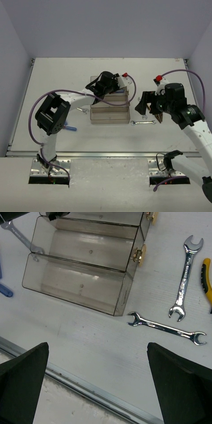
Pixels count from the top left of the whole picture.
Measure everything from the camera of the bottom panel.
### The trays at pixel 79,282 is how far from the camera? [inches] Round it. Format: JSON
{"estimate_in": 16}

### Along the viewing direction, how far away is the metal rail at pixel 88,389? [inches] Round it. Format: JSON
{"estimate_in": 15}

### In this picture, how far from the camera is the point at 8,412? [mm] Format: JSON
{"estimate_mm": 82}

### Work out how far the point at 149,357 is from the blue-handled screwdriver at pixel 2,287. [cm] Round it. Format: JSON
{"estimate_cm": 46}

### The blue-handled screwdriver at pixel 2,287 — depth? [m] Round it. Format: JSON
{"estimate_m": 0.46}

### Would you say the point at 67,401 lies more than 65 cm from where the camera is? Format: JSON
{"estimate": false}

